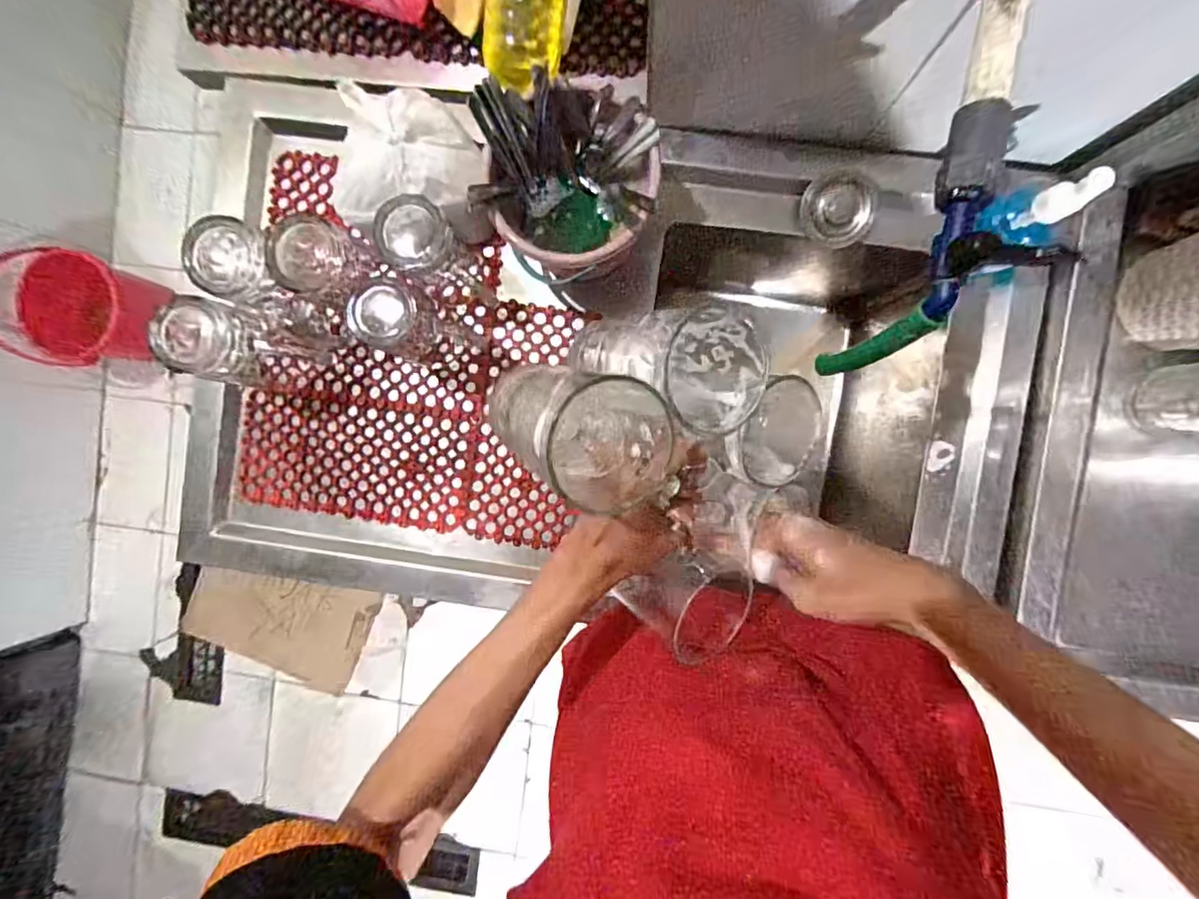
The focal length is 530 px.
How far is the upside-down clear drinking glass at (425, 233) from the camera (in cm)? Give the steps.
Edge pixels: (411, 194), (471, 283)
Actual size: about 12.0 cm
Apparent size = sqrt((471 - 411)^2 + (283 - 194)^2) = 107 px
Distance from the camera = focal length * actual size / apparent size = 530 * 12.0 / 107 = 59.4 cm
